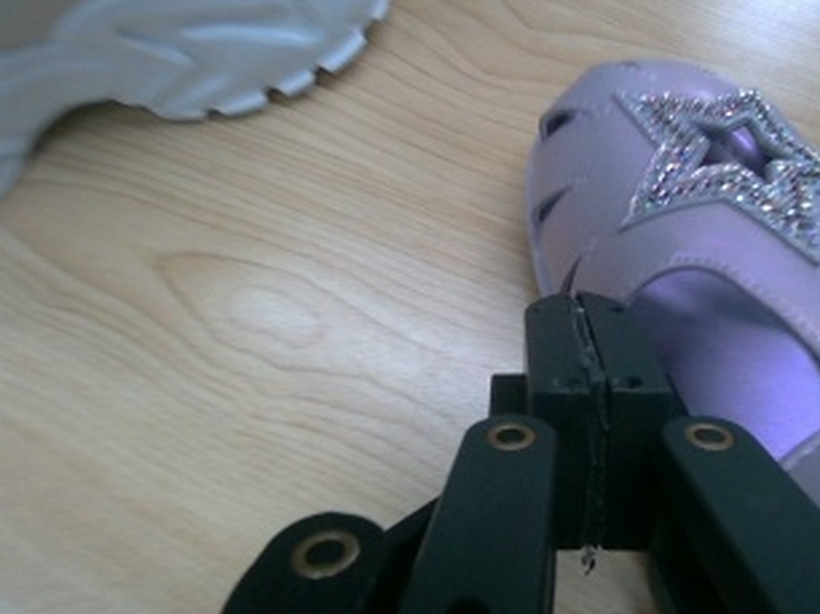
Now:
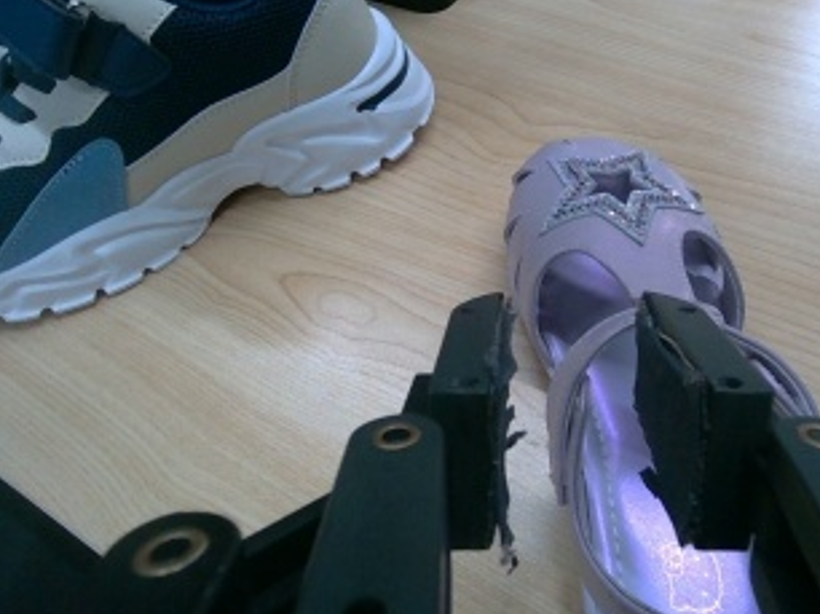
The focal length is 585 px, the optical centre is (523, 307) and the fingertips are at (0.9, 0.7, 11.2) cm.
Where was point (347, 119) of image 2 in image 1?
[258, 0]
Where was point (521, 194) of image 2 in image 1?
[563, 148]
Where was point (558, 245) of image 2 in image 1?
[662, 251]
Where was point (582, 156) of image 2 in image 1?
[674, 94]
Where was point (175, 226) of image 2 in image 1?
out of view
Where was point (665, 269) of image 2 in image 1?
out of view
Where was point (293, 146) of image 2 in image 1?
[166, 39]
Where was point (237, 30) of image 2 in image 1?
out of view
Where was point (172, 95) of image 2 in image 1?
out of view
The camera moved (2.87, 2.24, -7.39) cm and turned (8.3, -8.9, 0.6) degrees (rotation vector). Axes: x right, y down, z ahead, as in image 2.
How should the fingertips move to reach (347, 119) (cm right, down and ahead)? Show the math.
Match in image 1: (258, 0)
Lens distortion: small
Without the rotation = (258, 0) rotated by (-8.3, 8.9, -0.6) degrees = (371, 116)
Disparity in x = 371 − 347 = 24 px
Pixels from centre = 371 − 523 = -152 px
Depth = (focal length × move right − pixels from centre × move ahead) / disparity = (585 × 2.87 − (-152) × (-7.39)) / 24 = (1678.95 − 1123.28) / 24 = 555.67 / 24 = 23.2 cm
Right of the camera = (x − centre x) × depth / focal length = (347 − 523) × 23.2 / 585 = -7.0 cm
Down from the camera = (y − centre y) × depth / focal length = (119 − 307) × 23.2 / 585 = -7.5 cm
Offset = (right, down, depth) − fingertips = (-7.0, -7.5, 23.2) − (0.9, 0.7, 11.2) = (-7.9, -8.2, 12.0) cm
Would closing now pinch that exact spot? no
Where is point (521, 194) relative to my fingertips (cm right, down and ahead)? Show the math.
Match in image 1: (563, 148)
Lens distortion: small
Without the rotation = (563, 148) rotated by (-8.3, 8.9, -0.6) degrees = (652, 233)
Disparity in x = 652 − 521 = 131 px
Pixels from centre = 652 − 523 = 129 px
Depth = (focal length × move right − pixels from centre × move ahead) / disparity = (585 × 2.87 − 129 × (-7.39)) / 131 = (1678.95 − (-953.31)) / 131 = 2632.26 / 131 = 20.1 cm
Right of the camera = (x − centre x) × depth / focal length = (521 − 523) × 20.1 / 585 = -0.1 cm
Down from the camera = (y − centre y) × depth / focal length = (194 − 307) × 20.1 / 585 = -3.9 cm
Offset = (right, down, depth) − fingertips = (-0.1, -3.9, 20.1) − (0.9, 0.7, 11.2) = (-1.0, -4.6, 8.9) cm
Would closing now pinch that exact spot? no
